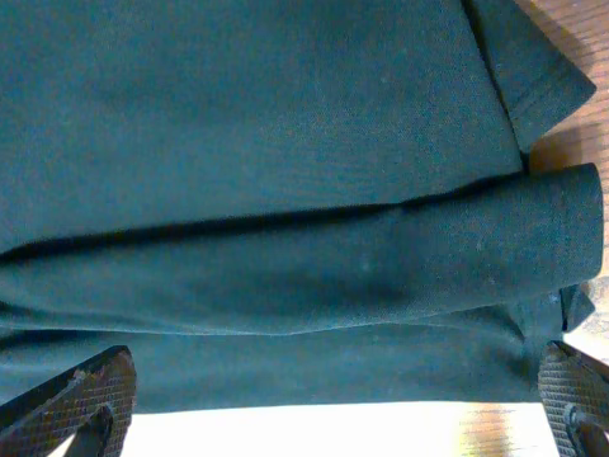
[INFO] fingertip-to-layered hems seen at 312,267 distance: 11 centimetres
